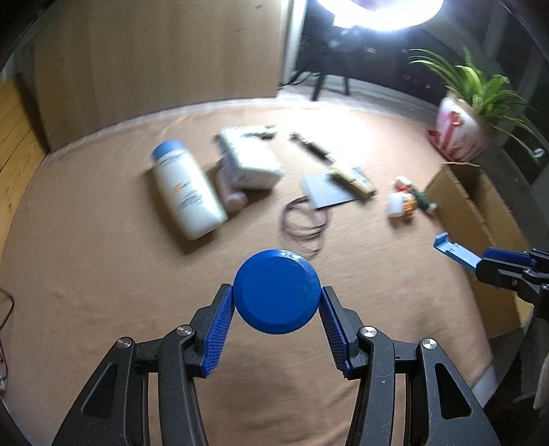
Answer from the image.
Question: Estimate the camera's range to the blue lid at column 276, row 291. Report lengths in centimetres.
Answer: The camera is 11.3 cm from the blue lid at column 276, row 291.

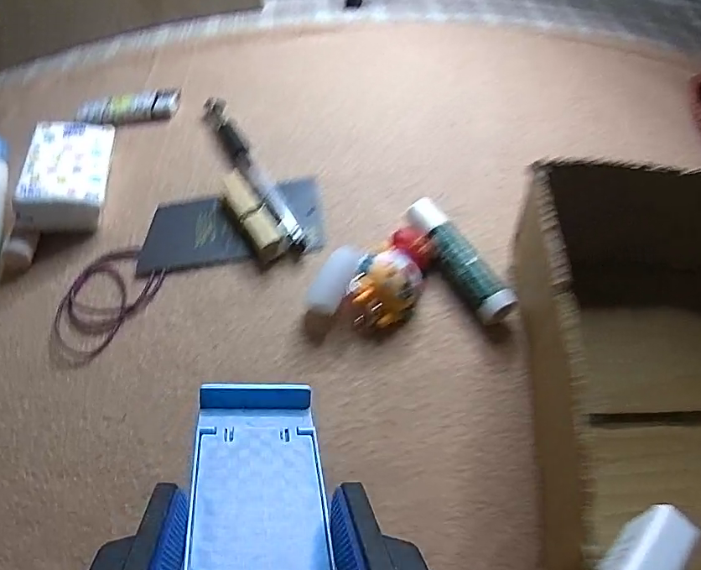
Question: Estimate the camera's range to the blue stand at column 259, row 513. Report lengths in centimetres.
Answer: The camera is 11.5 cm from the blue stand at column 259, row 513.

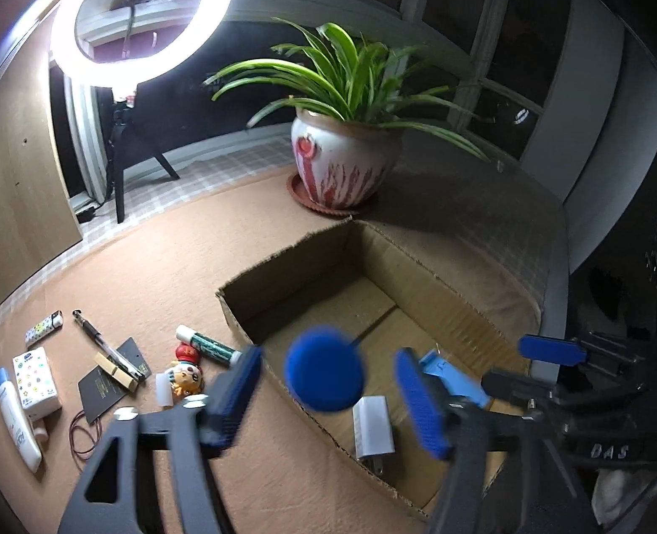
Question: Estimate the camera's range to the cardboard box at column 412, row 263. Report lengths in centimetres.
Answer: The camera is 25.2 cm from the cardboard box at column 412, row 263.

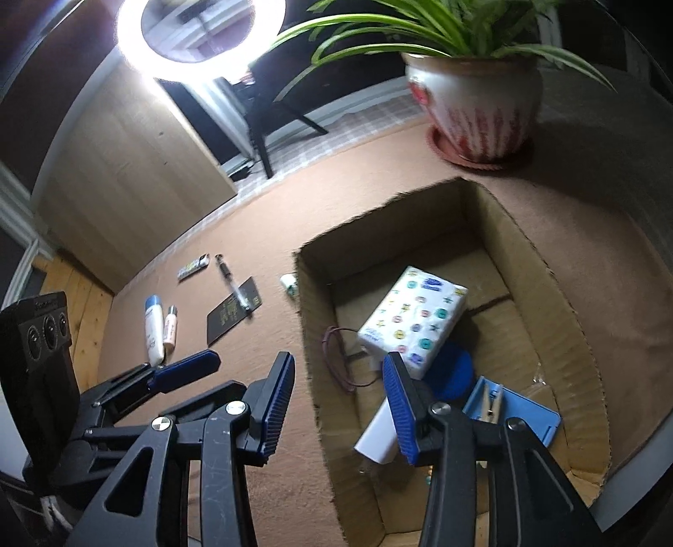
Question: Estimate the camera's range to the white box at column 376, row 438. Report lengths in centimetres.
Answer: The camera is 14.8 cm from the white box at column 376, row 438.

